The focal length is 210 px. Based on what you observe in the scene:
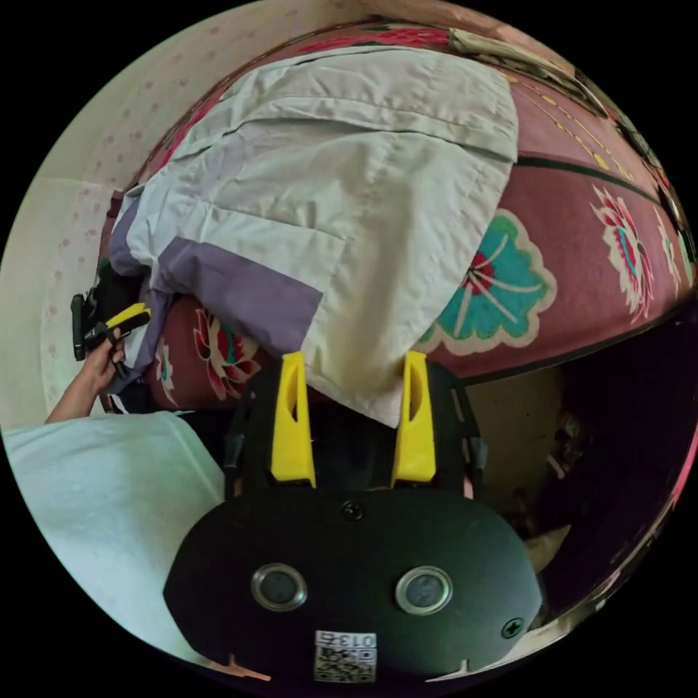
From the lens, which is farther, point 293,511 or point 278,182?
point 278,182

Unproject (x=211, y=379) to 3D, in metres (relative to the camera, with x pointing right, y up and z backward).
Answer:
(-0.177, -0.029, -0.225)

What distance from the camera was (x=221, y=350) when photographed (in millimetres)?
208

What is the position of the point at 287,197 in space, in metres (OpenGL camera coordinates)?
(-0.062, 0.156, -0.160)

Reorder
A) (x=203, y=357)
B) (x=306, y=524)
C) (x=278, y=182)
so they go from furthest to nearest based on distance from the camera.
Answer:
(x=203, y=357) → (x=278, y=182) → (x=306, y=524)

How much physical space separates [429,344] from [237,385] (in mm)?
200

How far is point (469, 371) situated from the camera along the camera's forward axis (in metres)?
0.153

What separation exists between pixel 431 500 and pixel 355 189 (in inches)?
8.27

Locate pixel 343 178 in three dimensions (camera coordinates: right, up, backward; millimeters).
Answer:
(-7, 161, -145)

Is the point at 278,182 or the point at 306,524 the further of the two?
the point at 278,182

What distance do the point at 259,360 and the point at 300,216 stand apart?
0.467ft

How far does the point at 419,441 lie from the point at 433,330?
108 mm

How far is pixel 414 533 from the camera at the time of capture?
3.9 cm

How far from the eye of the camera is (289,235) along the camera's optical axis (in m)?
0.163

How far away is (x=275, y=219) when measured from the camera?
0.548 feet

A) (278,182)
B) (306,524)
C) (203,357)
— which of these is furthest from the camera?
(203,357)

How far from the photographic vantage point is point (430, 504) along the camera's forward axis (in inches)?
1.78

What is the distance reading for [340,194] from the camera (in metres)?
0.149

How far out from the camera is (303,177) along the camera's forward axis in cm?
15.4

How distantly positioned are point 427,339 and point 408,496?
0.129 m

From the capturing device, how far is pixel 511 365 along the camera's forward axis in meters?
0.143

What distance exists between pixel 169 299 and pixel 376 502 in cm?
37.0

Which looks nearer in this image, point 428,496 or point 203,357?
point 428,496
